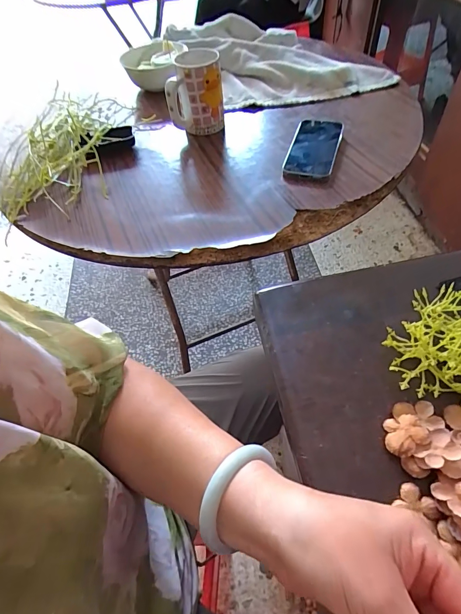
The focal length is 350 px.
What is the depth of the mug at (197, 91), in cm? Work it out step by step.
Edges: (190, 49), (198, 136)
Physical size ~ 16.4 cm
Size in the image = sqrt((198 - 190)**2 + (136 - 49)**2) = 87 px
Depth = focal length * physical size / size in the image = 350 * 16.4 / 87 = 66.0 cm
